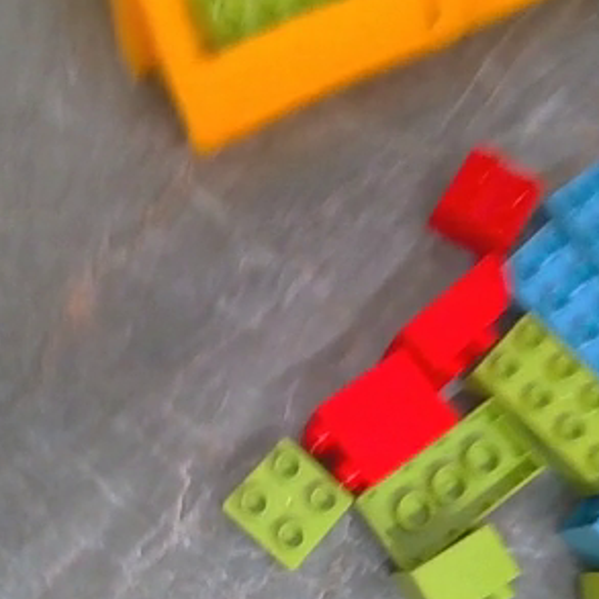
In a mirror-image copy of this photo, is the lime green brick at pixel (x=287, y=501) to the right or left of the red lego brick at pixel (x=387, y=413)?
right
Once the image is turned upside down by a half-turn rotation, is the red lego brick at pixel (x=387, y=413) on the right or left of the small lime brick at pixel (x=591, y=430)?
right
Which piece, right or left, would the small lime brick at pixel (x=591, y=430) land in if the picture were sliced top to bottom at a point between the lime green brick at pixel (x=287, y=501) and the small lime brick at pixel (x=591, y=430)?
right
